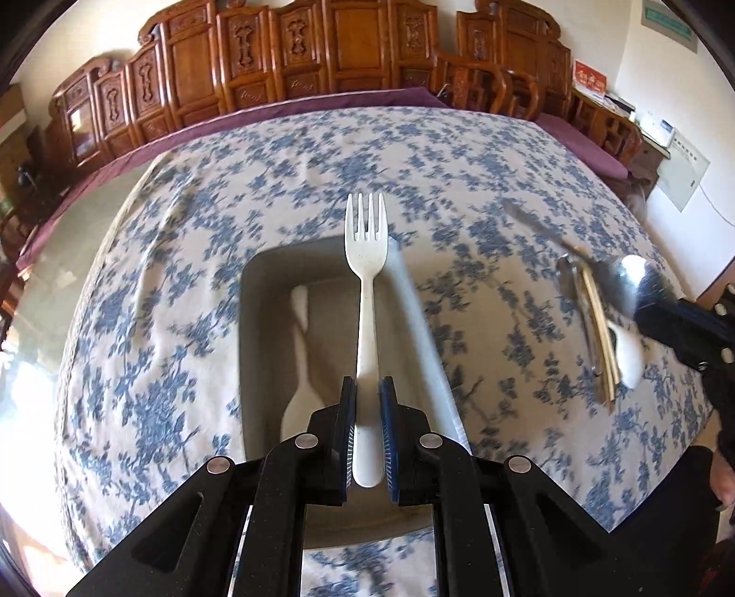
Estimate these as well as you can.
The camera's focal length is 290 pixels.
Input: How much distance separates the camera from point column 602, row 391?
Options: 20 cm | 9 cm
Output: 20 cm
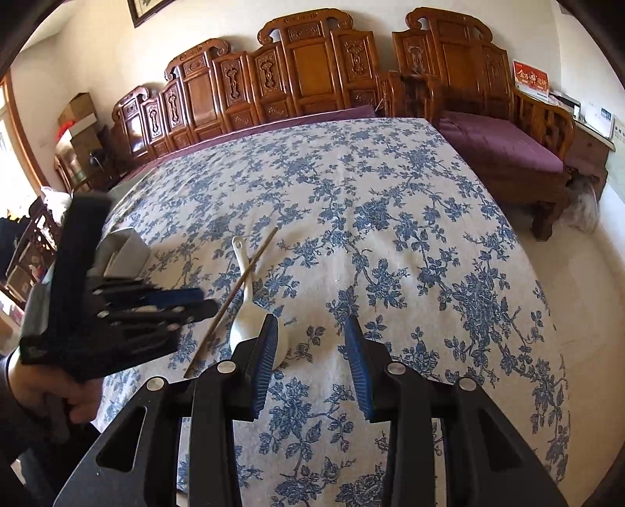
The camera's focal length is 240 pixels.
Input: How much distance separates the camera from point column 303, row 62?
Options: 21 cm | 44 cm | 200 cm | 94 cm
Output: 94 cm
